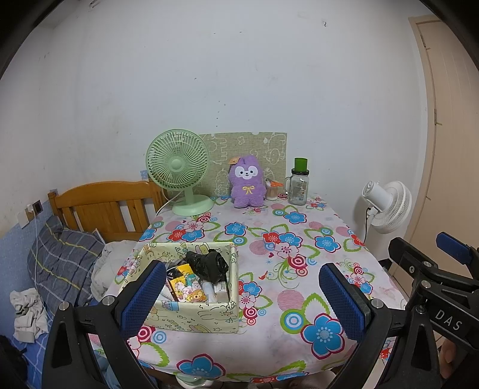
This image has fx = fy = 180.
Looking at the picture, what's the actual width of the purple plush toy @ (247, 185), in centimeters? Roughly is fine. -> Looks like 12 cm.
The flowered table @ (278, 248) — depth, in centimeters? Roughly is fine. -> 49 cm, roughly.
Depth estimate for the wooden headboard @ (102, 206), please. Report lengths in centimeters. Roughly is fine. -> 81 cm or so.
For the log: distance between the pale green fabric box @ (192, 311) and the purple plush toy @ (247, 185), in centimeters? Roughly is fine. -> roughly 54 cm
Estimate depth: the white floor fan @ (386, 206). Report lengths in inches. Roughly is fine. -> It's roughly 28 in from the lens.
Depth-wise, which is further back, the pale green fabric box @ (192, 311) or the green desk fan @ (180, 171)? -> The green desk fan is further away.
